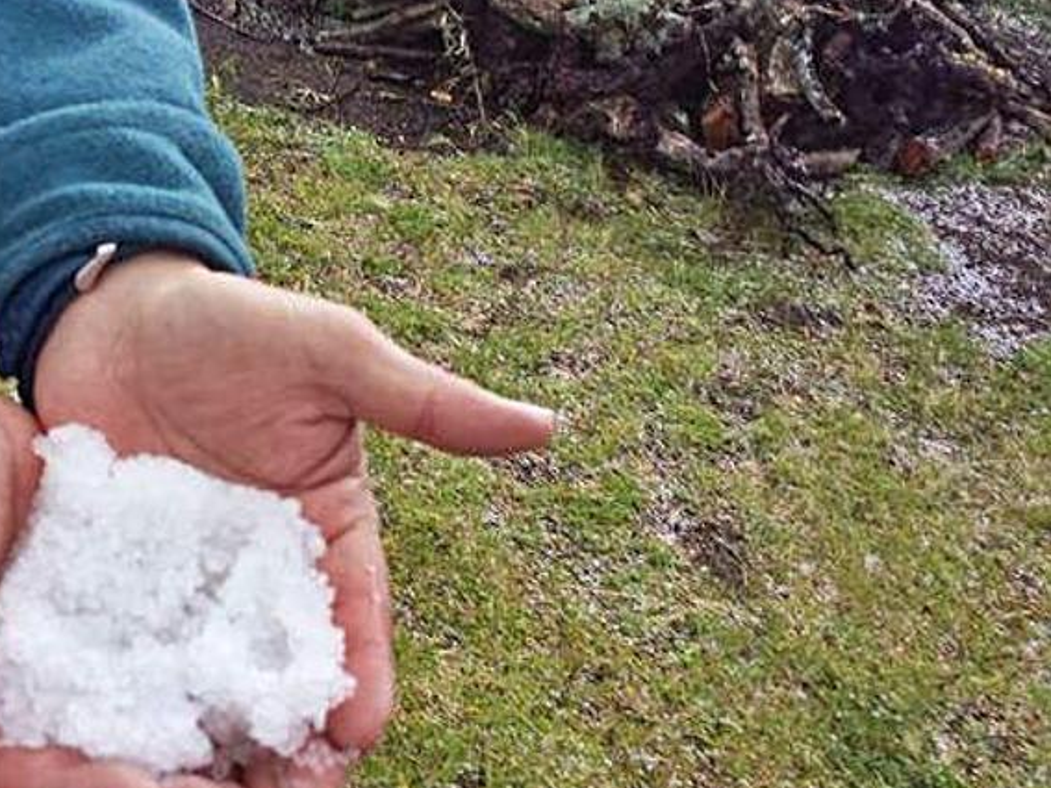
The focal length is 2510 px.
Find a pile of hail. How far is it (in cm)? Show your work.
Location: (158, 616)
Opposite edges: (10, 564), (351, 683)
Size in the image = √((351 − 10)² + (683 − 564)²) = 361 px
Physical size ≈ 10.8 cm
Depth = focal length × physical size ÷ size in the image = 2510 × 10.8 ÷ 361 = 75.1 cm
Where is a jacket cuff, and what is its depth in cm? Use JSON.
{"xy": [60, 284], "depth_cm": 74.9}
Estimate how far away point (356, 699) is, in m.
0.73
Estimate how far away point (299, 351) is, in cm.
73.3
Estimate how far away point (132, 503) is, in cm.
76.3
